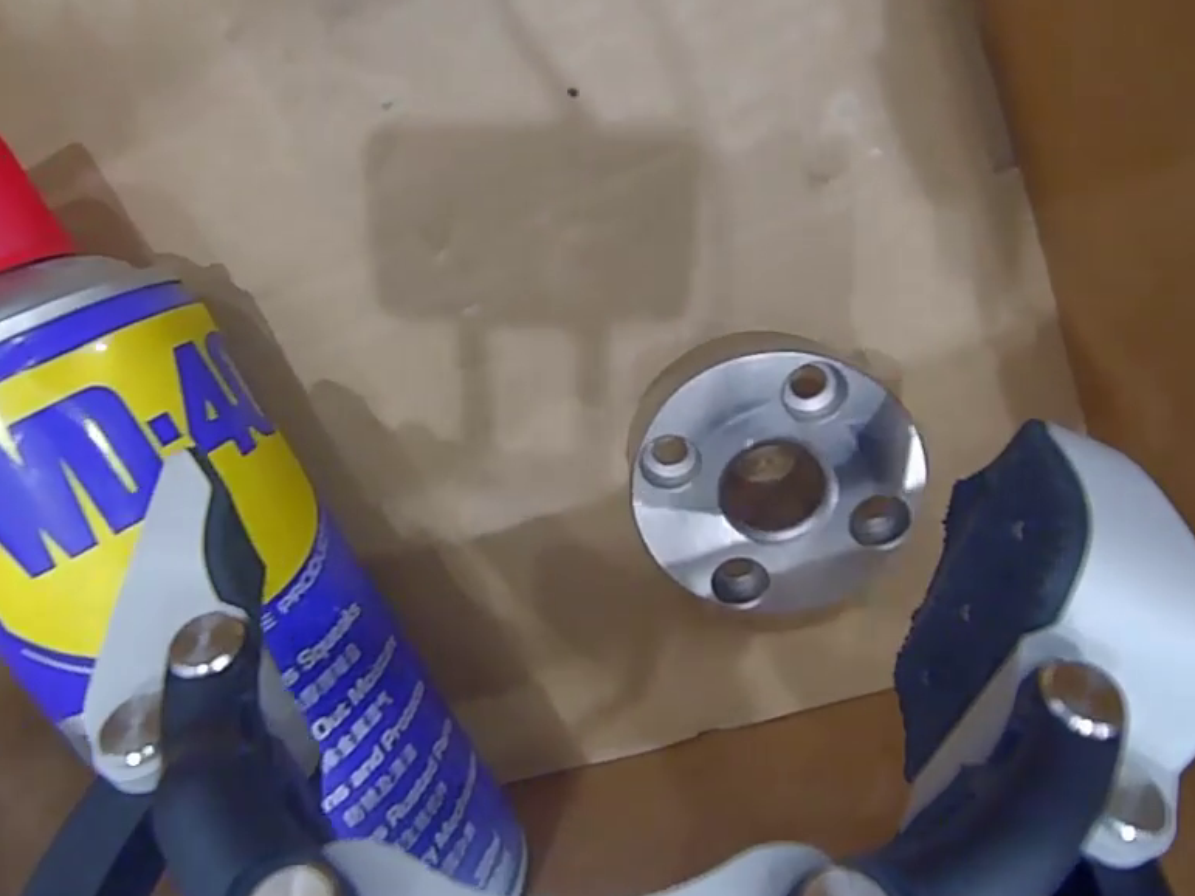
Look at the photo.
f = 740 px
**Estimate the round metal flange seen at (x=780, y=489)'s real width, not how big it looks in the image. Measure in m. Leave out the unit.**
0.056

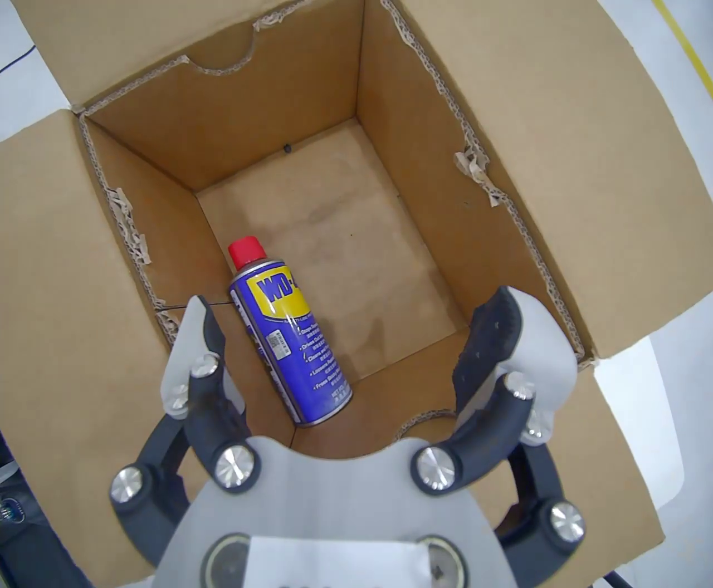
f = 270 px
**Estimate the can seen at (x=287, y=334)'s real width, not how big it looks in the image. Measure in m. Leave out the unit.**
0.061

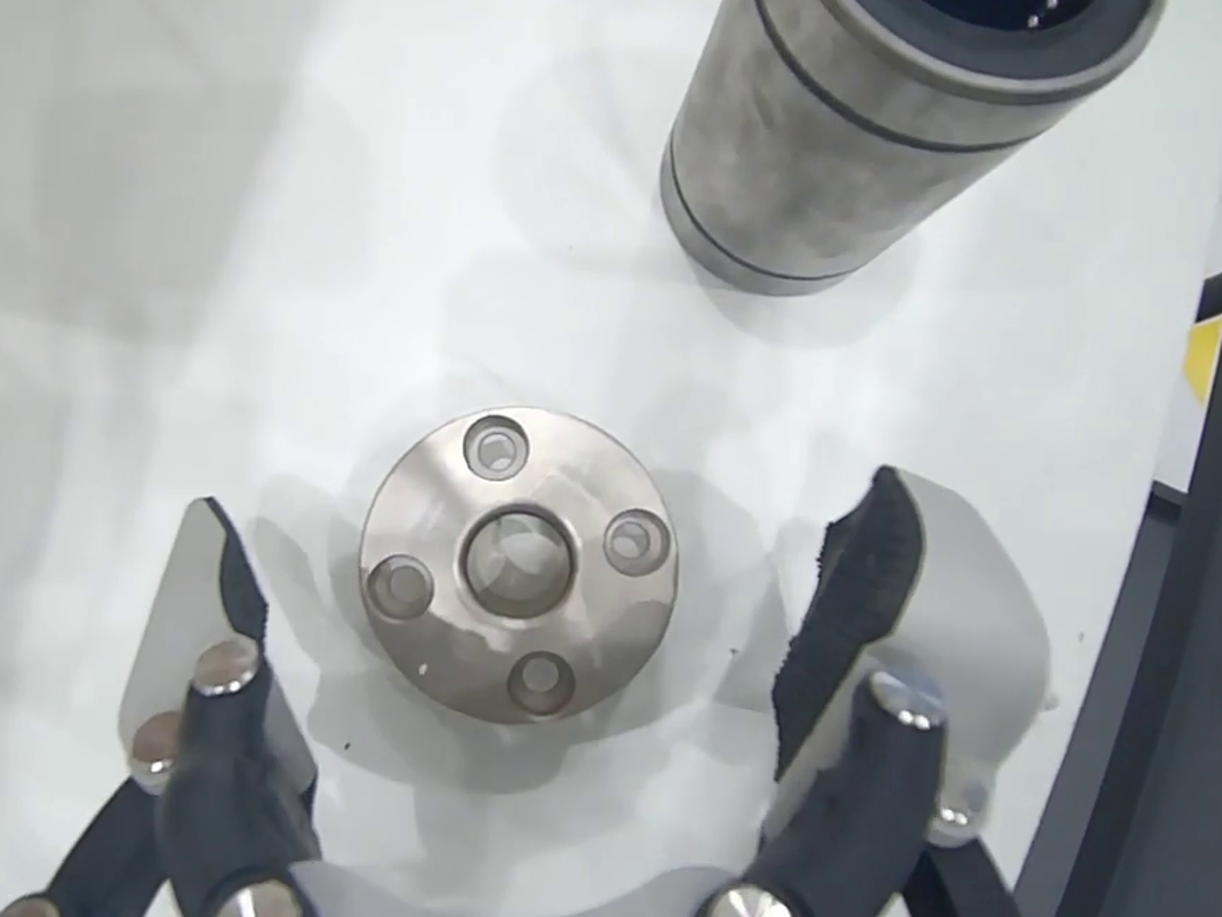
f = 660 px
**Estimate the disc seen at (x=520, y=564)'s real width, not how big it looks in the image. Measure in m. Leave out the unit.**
0.056

